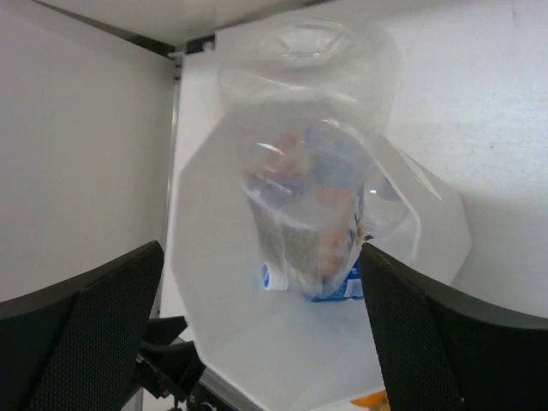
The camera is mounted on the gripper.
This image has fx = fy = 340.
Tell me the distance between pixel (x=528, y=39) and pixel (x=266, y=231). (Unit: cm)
34.9 cm
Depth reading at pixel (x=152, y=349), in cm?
38.0 cm
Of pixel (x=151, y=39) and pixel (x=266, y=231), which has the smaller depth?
Pixel (x=266, y=231)
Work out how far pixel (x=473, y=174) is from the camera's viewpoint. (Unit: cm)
39.3 cm
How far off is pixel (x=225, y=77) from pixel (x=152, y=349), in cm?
52.8 cm
